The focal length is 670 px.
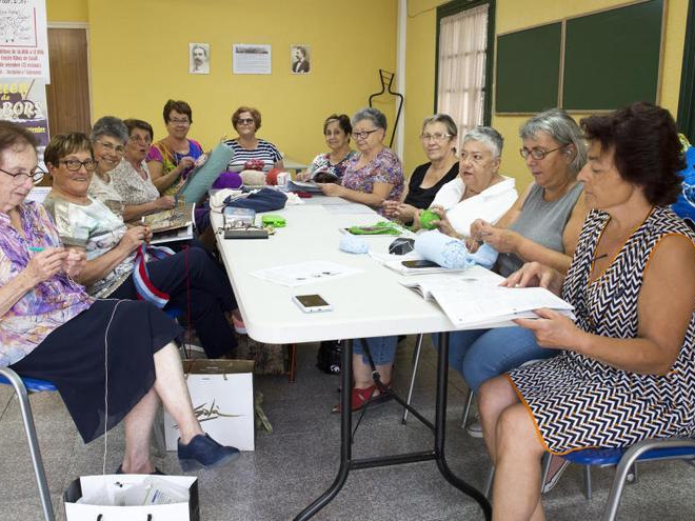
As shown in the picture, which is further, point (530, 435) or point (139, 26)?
point (139, 26)

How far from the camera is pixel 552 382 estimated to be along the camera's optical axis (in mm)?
1683

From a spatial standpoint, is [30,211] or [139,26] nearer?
[30,211]

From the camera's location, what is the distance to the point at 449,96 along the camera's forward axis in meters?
6.78

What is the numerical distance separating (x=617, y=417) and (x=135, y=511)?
1133 mm

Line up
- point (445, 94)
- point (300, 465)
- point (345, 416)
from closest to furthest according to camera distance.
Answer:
point (345, 416), point (300, 465), point (445, 94)

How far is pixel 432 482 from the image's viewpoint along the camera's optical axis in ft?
7.35

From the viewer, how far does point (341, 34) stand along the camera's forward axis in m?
7.77

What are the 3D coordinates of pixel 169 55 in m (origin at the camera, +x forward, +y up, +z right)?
(7.30, 2.24, -1.95)

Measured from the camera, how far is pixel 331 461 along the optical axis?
93.9 inches

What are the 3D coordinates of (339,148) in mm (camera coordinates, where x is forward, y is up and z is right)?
(4746, 786, -57)

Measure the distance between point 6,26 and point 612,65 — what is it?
137 inches

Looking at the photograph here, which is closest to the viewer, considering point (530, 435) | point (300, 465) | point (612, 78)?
point (530, 435)

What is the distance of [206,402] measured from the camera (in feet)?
7.68

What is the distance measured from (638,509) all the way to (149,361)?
5.14 feet

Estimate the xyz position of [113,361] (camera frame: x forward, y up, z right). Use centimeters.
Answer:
(198, -30, -69)

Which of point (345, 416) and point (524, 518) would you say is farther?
point (345, 416)

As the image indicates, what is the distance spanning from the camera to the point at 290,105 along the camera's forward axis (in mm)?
7783

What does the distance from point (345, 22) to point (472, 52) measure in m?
2.12

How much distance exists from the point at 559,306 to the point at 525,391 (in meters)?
0.26

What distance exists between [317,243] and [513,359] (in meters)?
0.84

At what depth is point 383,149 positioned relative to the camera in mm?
4046

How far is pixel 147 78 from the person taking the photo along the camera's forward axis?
7295 millimetres
